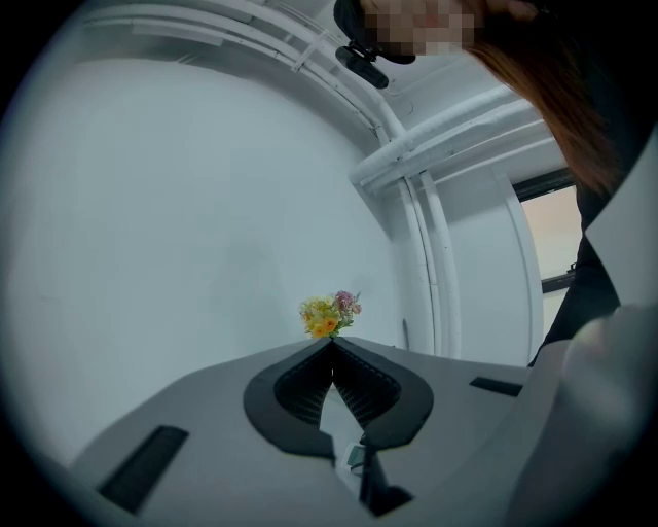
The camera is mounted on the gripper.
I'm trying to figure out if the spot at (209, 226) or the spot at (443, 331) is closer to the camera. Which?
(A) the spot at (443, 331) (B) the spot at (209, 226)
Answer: (B)
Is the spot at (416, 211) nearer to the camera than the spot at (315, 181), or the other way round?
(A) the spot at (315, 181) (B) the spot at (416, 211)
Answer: (A)
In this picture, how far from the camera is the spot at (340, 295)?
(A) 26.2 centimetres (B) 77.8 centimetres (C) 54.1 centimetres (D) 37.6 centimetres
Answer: (C)
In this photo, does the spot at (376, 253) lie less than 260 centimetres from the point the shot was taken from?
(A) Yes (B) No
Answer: (A)
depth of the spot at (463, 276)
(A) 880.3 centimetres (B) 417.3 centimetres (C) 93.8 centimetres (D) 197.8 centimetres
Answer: (C)
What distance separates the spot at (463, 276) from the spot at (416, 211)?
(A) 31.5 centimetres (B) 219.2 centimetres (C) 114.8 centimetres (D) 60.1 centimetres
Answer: (D)
